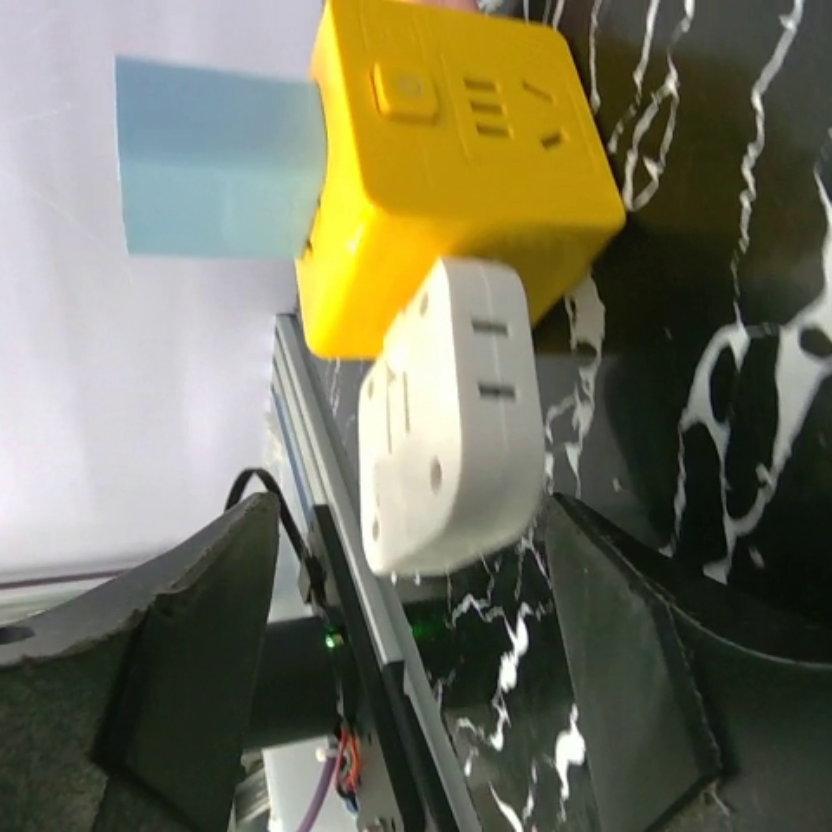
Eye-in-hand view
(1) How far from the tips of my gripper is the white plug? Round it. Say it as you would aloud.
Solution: four centimetres
